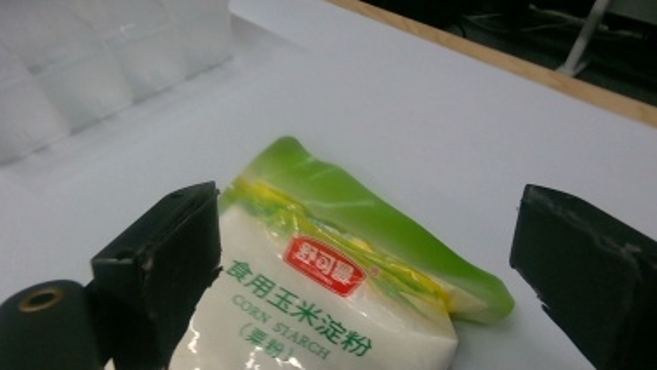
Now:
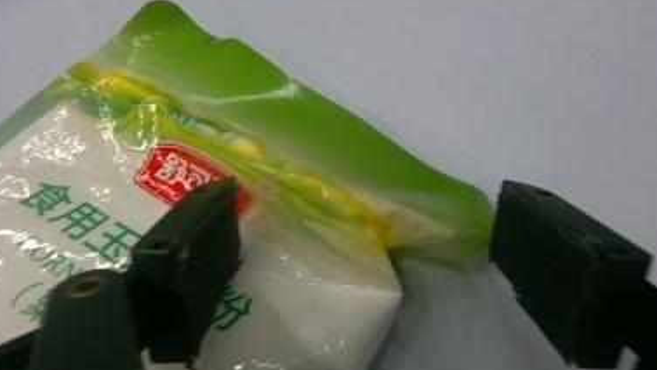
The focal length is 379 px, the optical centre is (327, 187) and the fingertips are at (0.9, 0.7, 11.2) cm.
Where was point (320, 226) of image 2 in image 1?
[410, 296]
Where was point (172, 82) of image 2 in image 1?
[297, 192]
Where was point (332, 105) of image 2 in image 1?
[400, 214]
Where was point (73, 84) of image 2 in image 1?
[237, 192]
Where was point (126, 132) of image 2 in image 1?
[273, 226]
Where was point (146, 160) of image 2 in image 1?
[289, 246]
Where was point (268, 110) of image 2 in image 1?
[363, 216]
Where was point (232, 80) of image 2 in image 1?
[334, 191]
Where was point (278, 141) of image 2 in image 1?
[376, 239]
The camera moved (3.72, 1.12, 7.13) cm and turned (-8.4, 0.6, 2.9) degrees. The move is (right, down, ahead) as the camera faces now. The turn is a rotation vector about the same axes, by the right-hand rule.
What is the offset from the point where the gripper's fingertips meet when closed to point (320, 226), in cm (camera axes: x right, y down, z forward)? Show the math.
Same point in image 1: (410, 296)
Lens distortion: small
With the camera's turn undone = (410, 296) rotated by (8.4, -0.6, -2.9) degrees = (407, 234)
Disparity in x = 407 - 320 = 87 px
Pixels from centre = 407 - 327 = 80 px
Depth = (focal length * move right - pixels from centre * move ahead) / disparity = (379 * 3.72 - 80 * 7.13) / 87 = (1409.88 - 570.4) / 87 = 839.48 / 87 = 9.6 cm
Right of the camera = (x - centre x) * depth / focal length = (320 - 327) * 9.6 / 379 = -0.2 cm
Down from the camera = (y - centre y) * depth / focal length = (226 - 187) * 9.6 / 379 = 1.0 cm
Offset = (right, down, depth) - fingertips = (-0.2, 1.0, 9.6) - (0.9, 0.7, 11.2) = (-1.1, 0.3, -1.6) cm
Between the fingers? yes
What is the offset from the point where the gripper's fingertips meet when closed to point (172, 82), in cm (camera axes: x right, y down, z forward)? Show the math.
Same point in image 1: (297, 192)
Lens distortion: small
With the camera's turn undone = (297, 192) rotated by (8.4, -0.6, -2.9) degrees = (292, 138)
Disparity in x = 292 - 172 = 120 px
Pixels from centre = 292 - 327 = -35 px
Depth = (focal length * move right - pixels from centre * move ahead) / disparity = (379 * 3.72 - (-35) * 7.13) / 120 = (1409.88 - (-249.55)) / 120 = 1659.43 / 120 = 13.8 cm
Right of the camera = (x - centre x) * depth / focal length = (172 - 327) * 13.8 / 379 = -5.6 cm
Down from the camera = (y - centre y) * depth / focal length = (82 - 187) * 13.8 / 379 = -3.8 cm
Offset = (right, down, depth) - fingertips = (-5.6, -3.8, 13.8) - (0.9, 0.7, 11.2) = (-6.5, -4.5, 2.6) cm
Between the fingers? no
